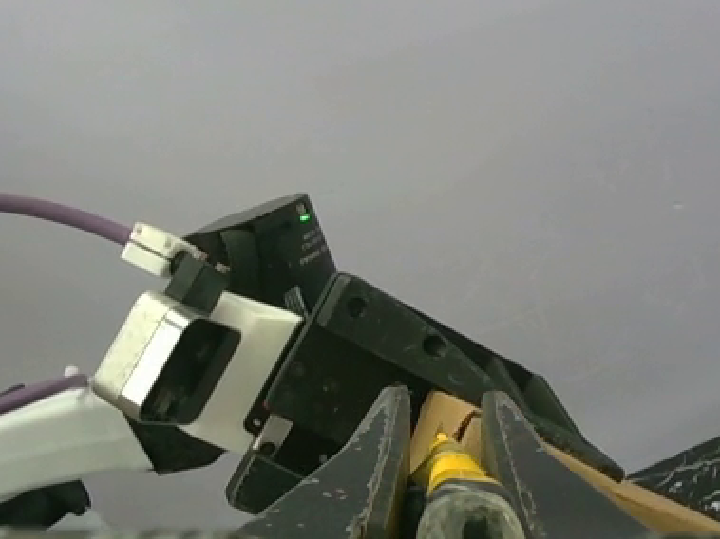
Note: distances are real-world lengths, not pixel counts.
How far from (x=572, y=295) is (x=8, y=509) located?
1.967 ft

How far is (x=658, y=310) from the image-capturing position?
0.878 m

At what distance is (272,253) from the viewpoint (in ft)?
1.165

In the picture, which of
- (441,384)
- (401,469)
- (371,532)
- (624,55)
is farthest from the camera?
(624,55)

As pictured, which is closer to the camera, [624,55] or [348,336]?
[348,336]

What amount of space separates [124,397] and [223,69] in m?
0.526

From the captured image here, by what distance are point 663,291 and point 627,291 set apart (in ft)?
0.167

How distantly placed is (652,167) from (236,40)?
0.478 meters

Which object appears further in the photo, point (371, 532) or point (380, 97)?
point (380, 97)

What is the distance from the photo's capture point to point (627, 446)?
893 mm

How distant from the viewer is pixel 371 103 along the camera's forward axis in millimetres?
765

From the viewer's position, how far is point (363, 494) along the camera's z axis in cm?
9.1

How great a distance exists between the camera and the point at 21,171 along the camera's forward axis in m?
0.716

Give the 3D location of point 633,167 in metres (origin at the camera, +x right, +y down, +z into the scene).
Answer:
(0.316, -0.118, 0.836)

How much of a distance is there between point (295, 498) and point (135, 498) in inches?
30.05

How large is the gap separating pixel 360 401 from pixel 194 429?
64 millimetres

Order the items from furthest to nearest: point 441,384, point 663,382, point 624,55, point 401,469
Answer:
point 663,382 > point 624,55 > point 441,384 > point 401,469

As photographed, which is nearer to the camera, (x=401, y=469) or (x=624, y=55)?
(x=401, y=469)

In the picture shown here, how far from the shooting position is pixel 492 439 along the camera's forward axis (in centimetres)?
11.2

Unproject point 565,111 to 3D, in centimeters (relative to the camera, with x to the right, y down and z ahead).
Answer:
(22.6, -17.4, 80.7)

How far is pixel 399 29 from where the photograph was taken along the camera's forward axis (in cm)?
75.7

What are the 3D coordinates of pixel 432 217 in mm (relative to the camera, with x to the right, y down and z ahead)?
(79, -55, 800)

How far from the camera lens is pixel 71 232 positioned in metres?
0.734
